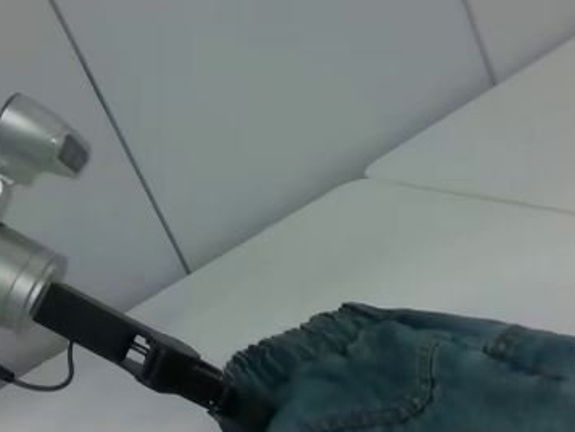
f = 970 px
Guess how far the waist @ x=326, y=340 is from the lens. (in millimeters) That's 627 millimeters.
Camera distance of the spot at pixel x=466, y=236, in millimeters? It's about 767 millimeters away.
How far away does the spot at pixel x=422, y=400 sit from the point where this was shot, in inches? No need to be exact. Maybe 22 inches.
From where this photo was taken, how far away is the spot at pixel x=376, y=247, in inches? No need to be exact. About 32 inches.
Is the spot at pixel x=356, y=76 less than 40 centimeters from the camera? No.
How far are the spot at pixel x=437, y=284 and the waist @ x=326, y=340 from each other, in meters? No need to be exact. That's roughly 0.12 meters.
